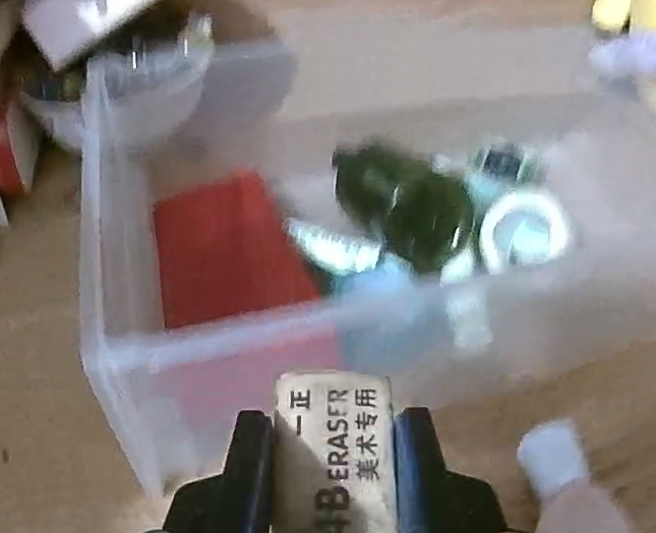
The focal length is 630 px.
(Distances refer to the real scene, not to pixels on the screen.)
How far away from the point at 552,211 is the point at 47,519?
0.724 ft

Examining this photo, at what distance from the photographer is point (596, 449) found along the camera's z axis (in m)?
0.21

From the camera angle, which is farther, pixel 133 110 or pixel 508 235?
pixel 133 110

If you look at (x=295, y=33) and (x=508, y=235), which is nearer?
(x=508, y=235)

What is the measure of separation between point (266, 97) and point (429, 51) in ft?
0.27

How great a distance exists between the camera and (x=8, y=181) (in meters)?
0.28

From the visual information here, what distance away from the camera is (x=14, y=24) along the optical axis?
264 mm

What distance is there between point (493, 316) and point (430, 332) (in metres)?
0.02

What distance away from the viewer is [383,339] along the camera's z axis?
0.562 ft

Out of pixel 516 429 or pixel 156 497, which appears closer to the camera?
pixel 156 497

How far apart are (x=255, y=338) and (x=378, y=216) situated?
0.10 metres

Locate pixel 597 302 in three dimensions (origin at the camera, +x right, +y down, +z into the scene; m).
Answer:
(0.091, 0.012, 0.197)

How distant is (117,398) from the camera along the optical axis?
5.90 inches

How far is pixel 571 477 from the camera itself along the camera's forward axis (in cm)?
18.5

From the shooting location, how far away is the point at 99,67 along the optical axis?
246mm

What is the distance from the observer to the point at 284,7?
0.37 metres

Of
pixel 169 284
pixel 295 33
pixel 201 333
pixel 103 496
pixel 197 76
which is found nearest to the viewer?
pixel 201 333

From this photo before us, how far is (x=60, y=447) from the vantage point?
205 millimetres

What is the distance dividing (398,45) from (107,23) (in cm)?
14.0

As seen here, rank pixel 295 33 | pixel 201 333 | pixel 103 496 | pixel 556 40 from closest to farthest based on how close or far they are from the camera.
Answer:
pixel 201 333
pixel 103 496
pixel 556 40
pixel 295 33

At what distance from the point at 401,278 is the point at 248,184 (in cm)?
9.3

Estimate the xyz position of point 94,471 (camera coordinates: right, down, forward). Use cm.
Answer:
(-8.2, 7.1, 20.0)

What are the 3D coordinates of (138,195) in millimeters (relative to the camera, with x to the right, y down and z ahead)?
(-87, -33, 278)
